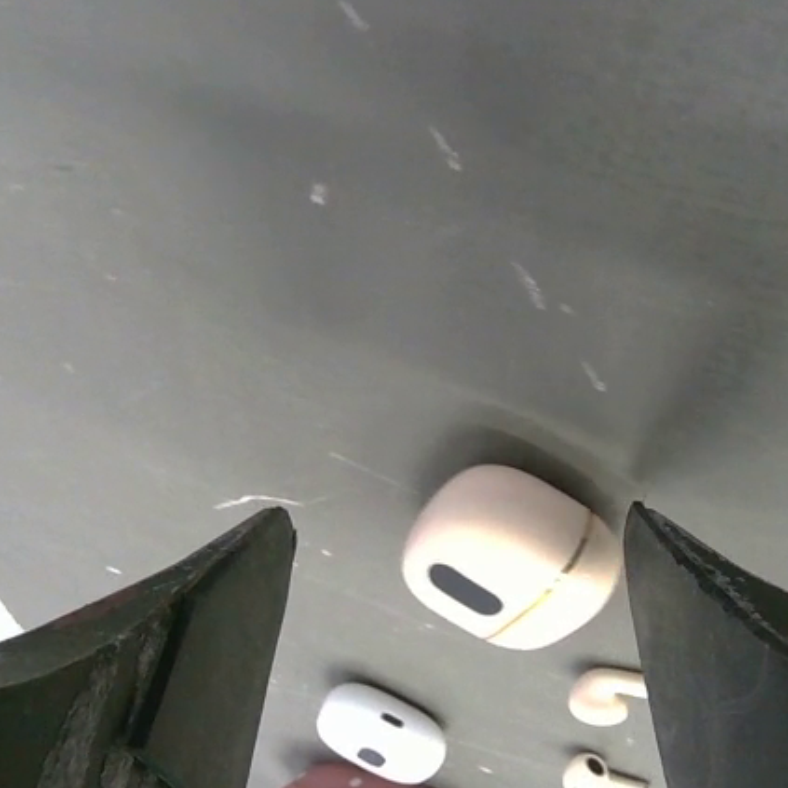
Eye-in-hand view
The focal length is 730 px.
<question>The white charging case located at 507,556 sideways from the fingers: how far (centimetres)?</question>
<answer>Right: 1 centimetre</answer>
<question>what sideways move puts the gripper in line with the pale peach earbud located at 598,695 (centimetres)?</question>
<answer>Right: 4 centimetres</answer>
